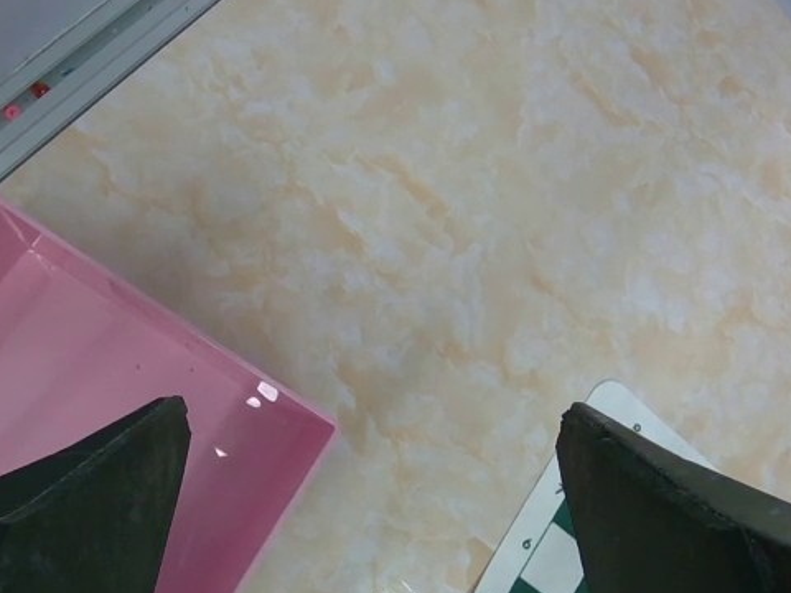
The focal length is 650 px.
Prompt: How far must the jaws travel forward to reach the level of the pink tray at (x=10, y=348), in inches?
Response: 4.1 in.

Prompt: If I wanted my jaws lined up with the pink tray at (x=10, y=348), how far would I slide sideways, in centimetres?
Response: 16.7 cm left.

